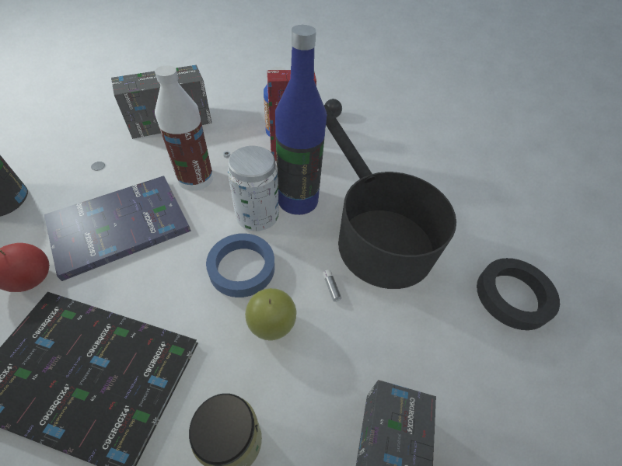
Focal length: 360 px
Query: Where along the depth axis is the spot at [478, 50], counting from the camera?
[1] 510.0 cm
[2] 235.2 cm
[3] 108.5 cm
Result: [3]
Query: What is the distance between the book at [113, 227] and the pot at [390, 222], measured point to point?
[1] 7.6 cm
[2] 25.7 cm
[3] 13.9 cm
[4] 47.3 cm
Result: [4]
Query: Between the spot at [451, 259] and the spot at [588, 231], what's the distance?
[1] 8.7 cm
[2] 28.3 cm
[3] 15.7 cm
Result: [2]
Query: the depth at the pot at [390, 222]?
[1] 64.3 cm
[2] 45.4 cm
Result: [1]
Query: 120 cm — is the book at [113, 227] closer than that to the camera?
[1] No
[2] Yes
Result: [2]
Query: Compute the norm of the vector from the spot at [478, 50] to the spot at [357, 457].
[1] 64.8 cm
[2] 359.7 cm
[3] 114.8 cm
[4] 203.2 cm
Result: [3]
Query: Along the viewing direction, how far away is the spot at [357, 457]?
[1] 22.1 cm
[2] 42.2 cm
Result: [2]
